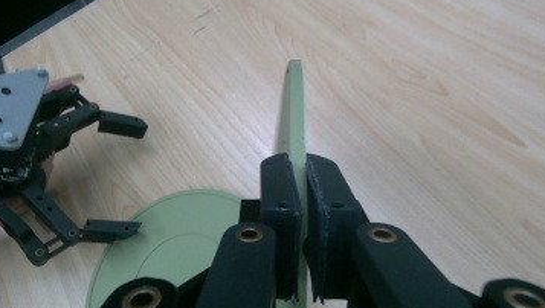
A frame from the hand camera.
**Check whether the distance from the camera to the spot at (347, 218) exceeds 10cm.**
no

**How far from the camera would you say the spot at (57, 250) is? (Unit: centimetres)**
22.3cm

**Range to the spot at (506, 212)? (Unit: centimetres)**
24.1cm

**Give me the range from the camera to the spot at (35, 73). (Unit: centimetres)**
21.6cm

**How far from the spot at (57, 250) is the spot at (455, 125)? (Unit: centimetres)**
32.0cm

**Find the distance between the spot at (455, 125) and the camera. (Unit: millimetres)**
279mm

